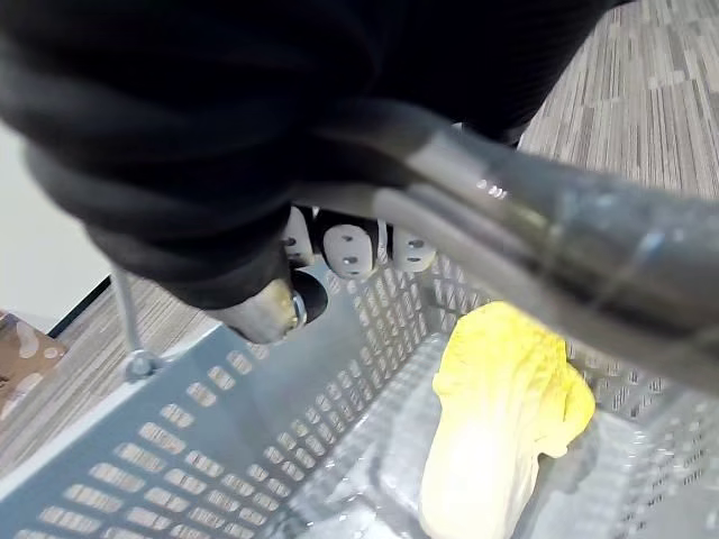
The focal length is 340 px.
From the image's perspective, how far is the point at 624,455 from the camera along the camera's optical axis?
0.238 meters

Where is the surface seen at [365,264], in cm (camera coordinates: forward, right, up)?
(10.2, 0.5, 0.6)

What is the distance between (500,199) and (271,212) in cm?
4.3

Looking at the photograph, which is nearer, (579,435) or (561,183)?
(561,183)

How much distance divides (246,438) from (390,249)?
0.184 meters

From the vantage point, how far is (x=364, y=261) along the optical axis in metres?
0.101

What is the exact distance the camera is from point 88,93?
0.042m

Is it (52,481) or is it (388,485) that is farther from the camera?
(388,485)

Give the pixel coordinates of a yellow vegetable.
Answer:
(500, 417)

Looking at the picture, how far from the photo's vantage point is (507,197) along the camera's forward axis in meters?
0.061

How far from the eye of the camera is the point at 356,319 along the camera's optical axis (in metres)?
0.264

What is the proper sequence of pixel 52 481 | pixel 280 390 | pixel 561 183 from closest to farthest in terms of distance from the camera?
pixel 561 183, pixel 52 481, pixel 280 390

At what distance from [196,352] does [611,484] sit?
296 millimetres

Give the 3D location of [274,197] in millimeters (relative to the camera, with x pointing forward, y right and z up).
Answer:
(63, -14, 16)

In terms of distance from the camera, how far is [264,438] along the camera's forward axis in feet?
0.778

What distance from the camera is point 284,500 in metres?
0.278

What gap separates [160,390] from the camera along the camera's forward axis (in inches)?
6.77

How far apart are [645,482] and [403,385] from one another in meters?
0.179
